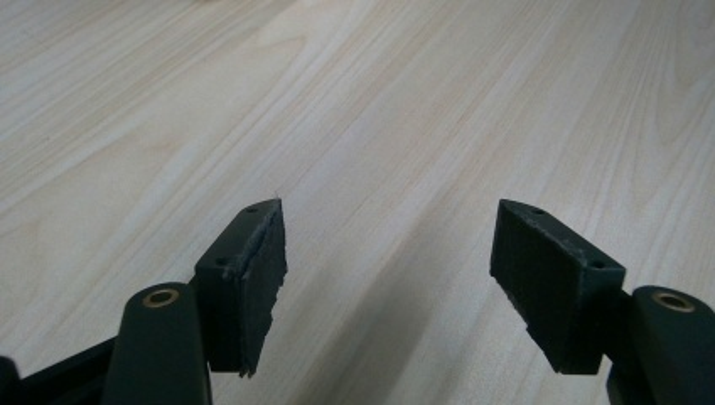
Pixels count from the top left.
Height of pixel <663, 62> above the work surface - 0 centimetres
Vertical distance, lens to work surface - 13 centimetres
